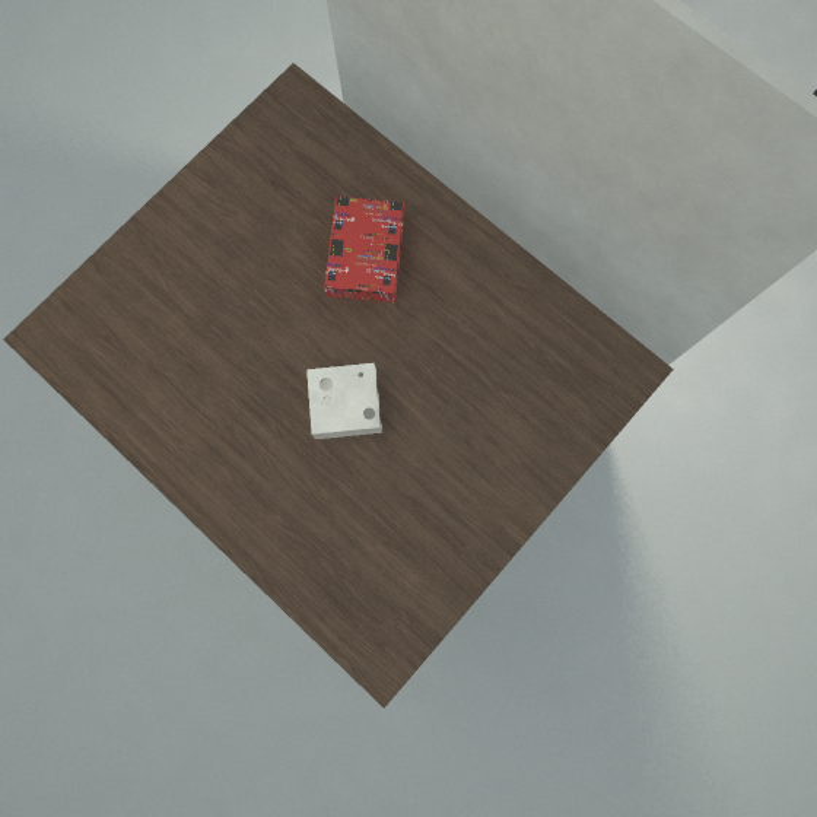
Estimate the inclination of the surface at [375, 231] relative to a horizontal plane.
approximately 0°
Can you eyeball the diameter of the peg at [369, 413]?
approximately 18 mm
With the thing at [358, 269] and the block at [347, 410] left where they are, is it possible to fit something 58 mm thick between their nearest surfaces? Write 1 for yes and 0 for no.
1
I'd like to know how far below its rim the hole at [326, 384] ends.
approximately 11 mm
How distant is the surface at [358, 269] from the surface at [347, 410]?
approximately 237 mm
